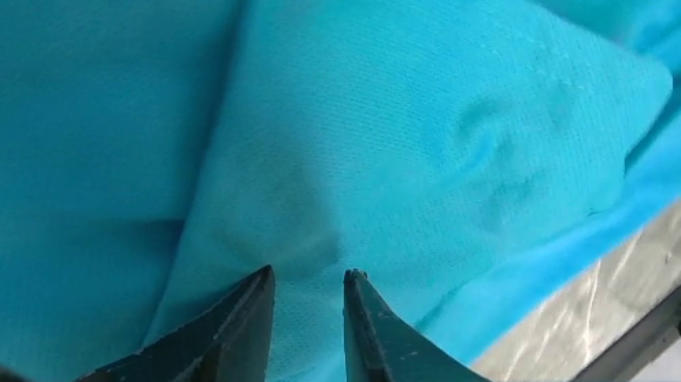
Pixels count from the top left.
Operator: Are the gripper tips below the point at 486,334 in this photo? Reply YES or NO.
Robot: NO
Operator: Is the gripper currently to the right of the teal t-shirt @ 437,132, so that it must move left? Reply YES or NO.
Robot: NO
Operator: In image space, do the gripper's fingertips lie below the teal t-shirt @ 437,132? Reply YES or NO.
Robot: YES
